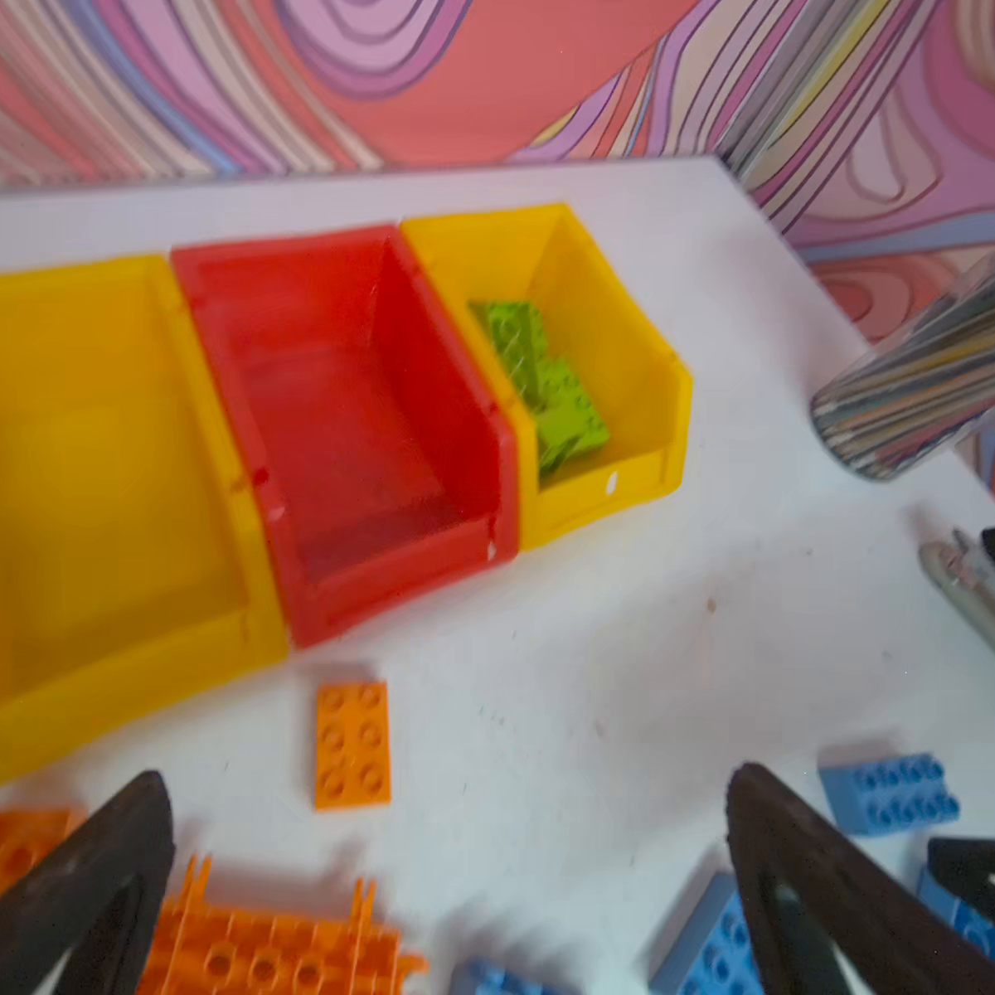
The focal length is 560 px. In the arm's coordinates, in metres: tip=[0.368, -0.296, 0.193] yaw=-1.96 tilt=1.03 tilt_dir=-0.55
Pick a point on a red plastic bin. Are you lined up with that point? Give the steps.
Red plastic bin: at (356, 413)
Spot straight below the gripper: (330, 837)
Error right in the image ≈ -0.006 m, ignoring height (the point only appears right of the landing spot because of the viewpoint)
Error up in the image ≈ 0.208 m
Image right, in the arm's axes = (cos(yaw), sin(yaw)) = (cos(-1.96), sin(-1.96)) = (-0.379, -0.925)
Image up, in the arm's axes = (-sin(yaw), cos(yaw)) = (0.925, -0.379)
Move = error right × image right + error up × image up = -0.006 × (-0.379, -0.925) + 0.208 × (0.925, -0.379) = (0.195, -0.073) m
New position = tip + move = (0.368, -0.296) + (0.195, -0.073) = (0.563, -0.369) m
Distance to move = √(0.195² + (-0.073)²) = 0.208 m
Lined up (within 0.02 m)? 0.208 ≥ 0.02, so no
